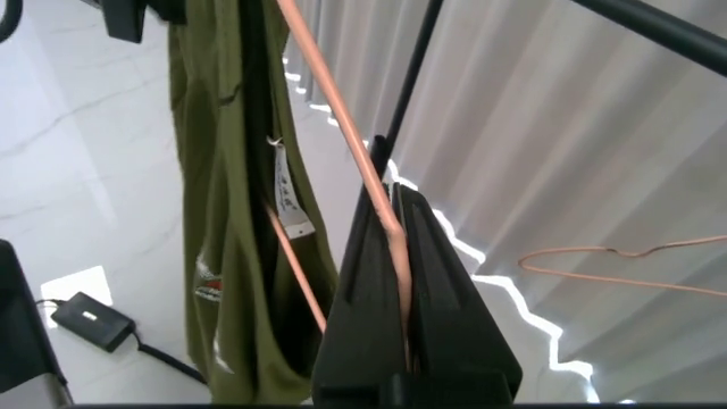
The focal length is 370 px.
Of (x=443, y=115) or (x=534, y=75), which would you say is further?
(x=443, y=115)

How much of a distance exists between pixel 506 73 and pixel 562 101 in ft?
0.688

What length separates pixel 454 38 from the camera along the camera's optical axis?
4.177 feet

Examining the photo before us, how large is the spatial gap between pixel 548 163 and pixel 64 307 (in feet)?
5.144

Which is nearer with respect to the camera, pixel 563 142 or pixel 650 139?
pixel 650 139

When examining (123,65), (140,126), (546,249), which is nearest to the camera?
(546,249)

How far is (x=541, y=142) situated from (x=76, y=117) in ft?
6.394

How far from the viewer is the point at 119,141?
5.312ft

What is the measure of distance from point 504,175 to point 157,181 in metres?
1.394

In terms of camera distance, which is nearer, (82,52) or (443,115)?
(443,115)

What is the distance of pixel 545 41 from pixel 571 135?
281 millimetres

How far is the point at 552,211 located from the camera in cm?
119.1

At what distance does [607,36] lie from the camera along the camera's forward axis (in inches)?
35.78

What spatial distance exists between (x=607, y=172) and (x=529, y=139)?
248 mm

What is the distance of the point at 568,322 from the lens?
127.0cm

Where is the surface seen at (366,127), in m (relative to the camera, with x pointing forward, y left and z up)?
(1.830, -0.030, 0.375)

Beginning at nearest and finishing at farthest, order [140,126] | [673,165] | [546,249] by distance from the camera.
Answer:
[673,165] → [546,249] → [140,126]

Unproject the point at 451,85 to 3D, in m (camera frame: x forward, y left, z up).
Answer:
(1.352, -0.338, 0.434)

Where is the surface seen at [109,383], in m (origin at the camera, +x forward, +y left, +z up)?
(1.005, 0.702, -0.507)

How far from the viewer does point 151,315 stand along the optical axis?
1156 millimetres

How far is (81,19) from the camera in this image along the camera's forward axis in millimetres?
2213

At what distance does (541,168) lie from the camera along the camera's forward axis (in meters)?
1.173

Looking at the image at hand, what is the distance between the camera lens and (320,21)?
1.841m
